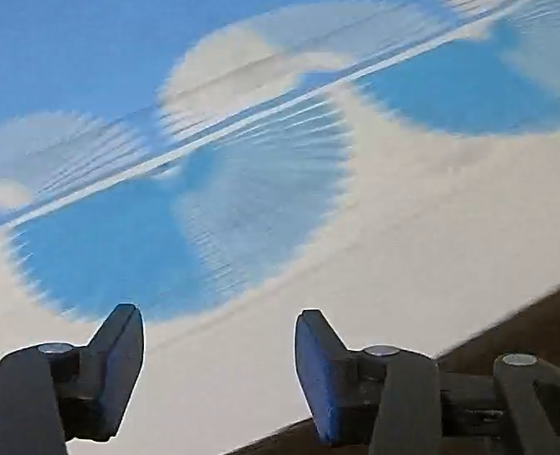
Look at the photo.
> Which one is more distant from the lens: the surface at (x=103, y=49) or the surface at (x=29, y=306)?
The surface at (x=103, y=49)
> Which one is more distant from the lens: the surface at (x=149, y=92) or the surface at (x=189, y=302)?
The surface at (x=149, y=92)
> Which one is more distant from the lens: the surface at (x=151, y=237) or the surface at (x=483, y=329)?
The surface at (x=151, y=237)
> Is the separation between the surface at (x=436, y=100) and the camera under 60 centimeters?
Yes
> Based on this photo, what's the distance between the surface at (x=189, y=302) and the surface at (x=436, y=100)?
Roughly 24.1 centimeters
